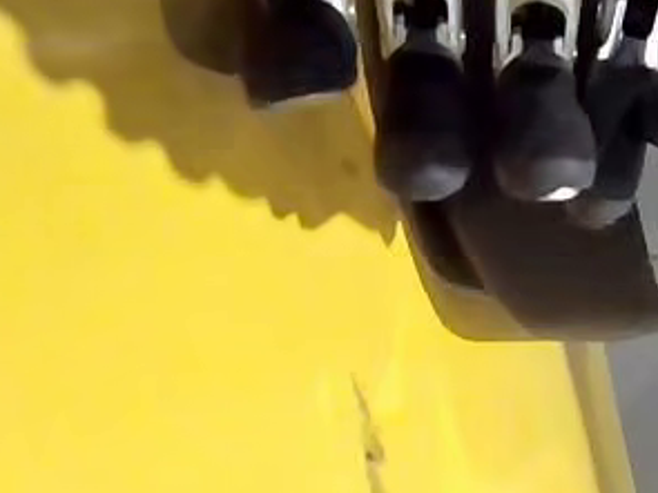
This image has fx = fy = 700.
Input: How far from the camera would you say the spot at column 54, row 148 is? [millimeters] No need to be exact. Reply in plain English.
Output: The camera is separated from the spot at column 54, row 148 by 74 mm.
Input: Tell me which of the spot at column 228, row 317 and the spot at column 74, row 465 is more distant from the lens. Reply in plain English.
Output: When the spot at column 228, row 317 and the spot at column 74, row 465 are compared by camera distance, the farther is the spot at column 228, row 317.
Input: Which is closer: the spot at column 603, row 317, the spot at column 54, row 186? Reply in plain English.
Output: Of the spot at column 54, row 186 and the spot at column 603, row 317, the one nearer the lens is the spot at column 54, row 186.
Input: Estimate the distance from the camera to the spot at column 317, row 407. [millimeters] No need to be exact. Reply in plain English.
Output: Measured from the camera, the spot at column 317, row 407 is 104 mm away.
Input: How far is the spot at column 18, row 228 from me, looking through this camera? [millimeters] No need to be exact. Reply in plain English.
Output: From the look of it, the spot at column 18, row 228 is 70 mm from the camera.
